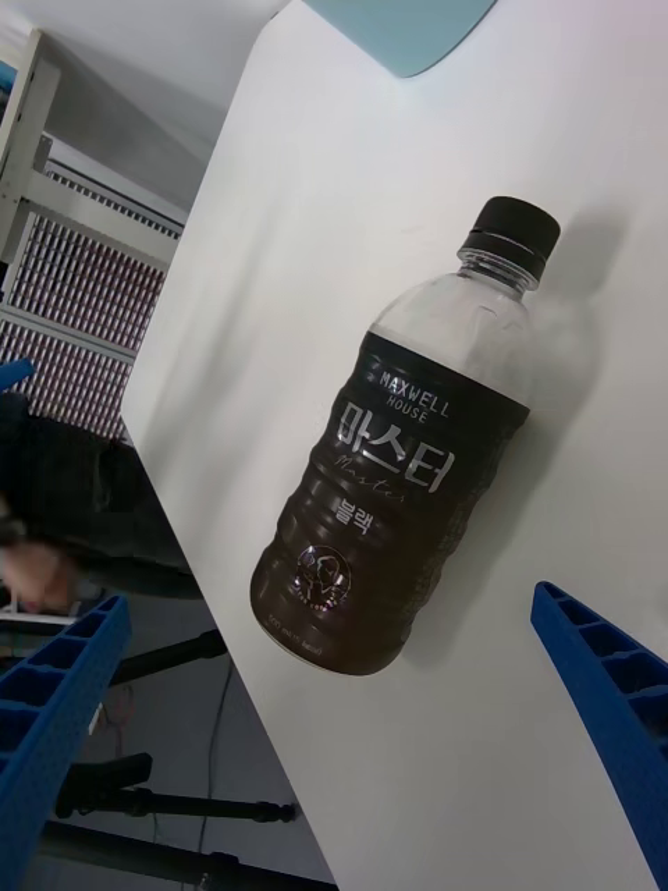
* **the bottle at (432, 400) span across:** 6.6 centimetres
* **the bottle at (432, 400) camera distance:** 18.4 centimetres
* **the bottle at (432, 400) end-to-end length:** 18.2 centimetres
